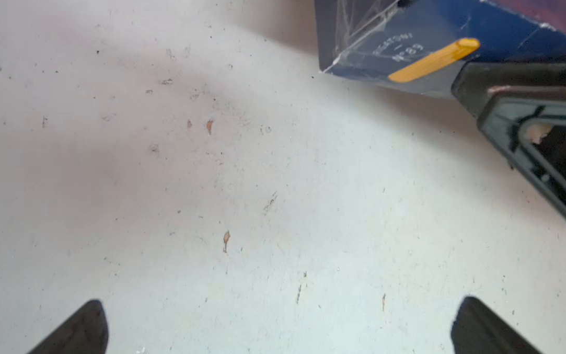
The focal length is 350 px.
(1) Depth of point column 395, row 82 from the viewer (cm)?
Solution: About 17.2 centimetres.
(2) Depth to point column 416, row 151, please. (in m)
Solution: Point column 416, row 151 sits about 0.293 metres away.
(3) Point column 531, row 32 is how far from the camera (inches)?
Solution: Estimated at 5.6 inches.
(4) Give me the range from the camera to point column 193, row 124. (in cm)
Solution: Looks like 20.7 centimetres.
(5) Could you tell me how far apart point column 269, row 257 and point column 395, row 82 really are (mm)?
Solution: Best guess: 120 millimetres.
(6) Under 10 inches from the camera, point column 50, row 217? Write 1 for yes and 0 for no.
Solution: 1
